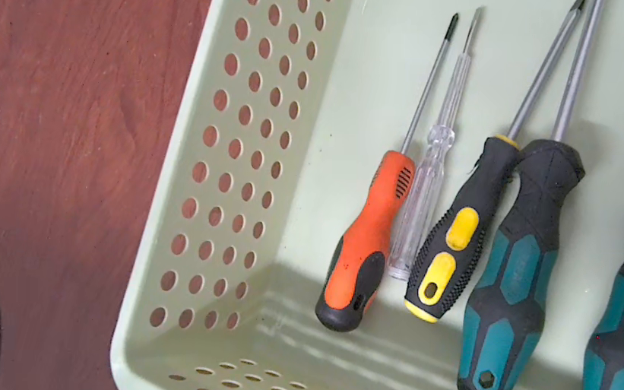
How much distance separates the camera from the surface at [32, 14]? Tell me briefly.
From the lens, the surface at [32, 14] is about 0.433 metres away.
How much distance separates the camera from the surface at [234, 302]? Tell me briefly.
From the lens, the surface at [234, 302] is about 0.264 metres away.
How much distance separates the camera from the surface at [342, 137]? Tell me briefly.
From the lens, the surface at [342, 137] is about 0.280 metres away.
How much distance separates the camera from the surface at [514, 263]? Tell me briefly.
From the lens, the surface at [514, 263] is about 0.196 metres away.
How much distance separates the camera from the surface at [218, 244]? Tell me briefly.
From the lens, the surface at [218, 244] is about 0.248 metres away.
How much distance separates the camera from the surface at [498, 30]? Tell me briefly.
From the lens, the surface at [498, 30] is about 0.249 metres away.
